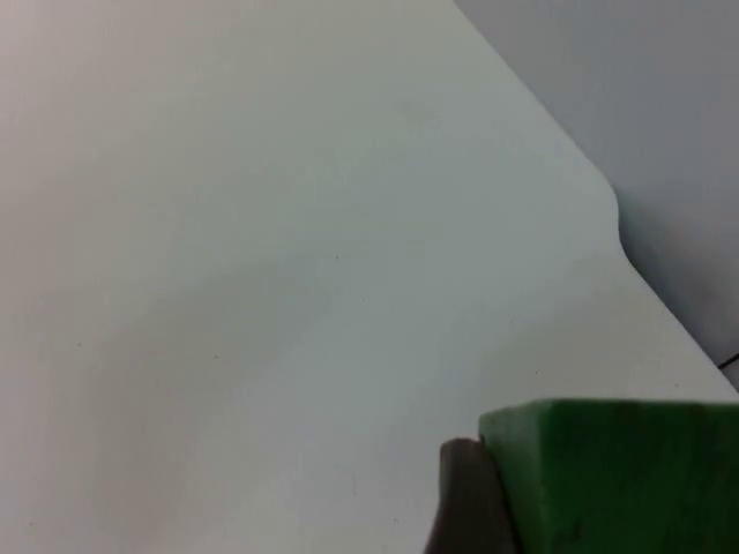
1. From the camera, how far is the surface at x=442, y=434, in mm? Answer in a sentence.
From the lens, the surface at x=442, y=434 is about 393 mm away.
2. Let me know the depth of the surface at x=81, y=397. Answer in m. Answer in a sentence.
From the viewpoint of this photo, the surface at x=81, y=397 is 0.384 m away.
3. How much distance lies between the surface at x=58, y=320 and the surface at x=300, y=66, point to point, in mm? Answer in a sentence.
The direct distance between the surface at x=58, y=320 and the surface at x=300, y=66 works out to 239 mm.
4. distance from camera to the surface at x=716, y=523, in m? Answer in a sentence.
The estimated depth of the surface at x=716, y=523 from the camera is 0.081 m.
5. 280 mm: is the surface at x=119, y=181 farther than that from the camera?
yes
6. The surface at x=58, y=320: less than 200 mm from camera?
no
